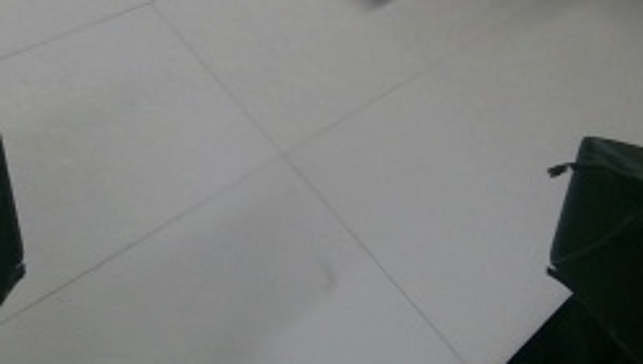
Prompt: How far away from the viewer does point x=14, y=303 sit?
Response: 159 millimetres.

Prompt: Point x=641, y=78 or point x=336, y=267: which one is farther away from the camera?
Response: Point x=641, y=78.

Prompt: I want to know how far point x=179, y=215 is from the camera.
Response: 192 millimetres.

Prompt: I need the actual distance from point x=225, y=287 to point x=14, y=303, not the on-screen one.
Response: 66 millimetres.

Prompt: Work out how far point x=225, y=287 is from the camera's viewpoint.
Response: 184 millimetres.

